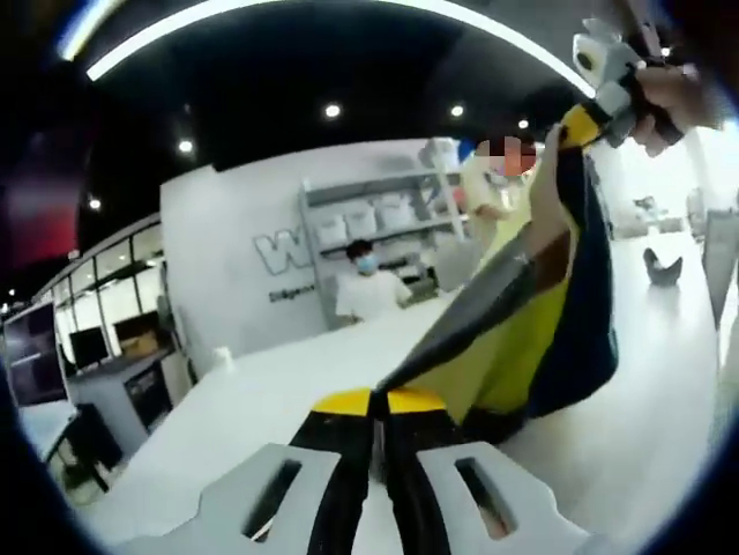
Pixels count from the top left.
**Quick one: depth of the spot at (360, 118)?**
261 cm

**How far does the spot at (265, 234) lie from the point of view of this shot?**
256 cm

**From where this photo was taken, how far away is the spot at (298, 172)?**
270 cm

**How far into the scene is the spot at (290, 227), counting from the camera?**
267 cm

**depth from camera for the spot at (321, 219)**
275 cm

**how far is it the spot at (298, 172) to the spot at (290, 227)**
70 cm

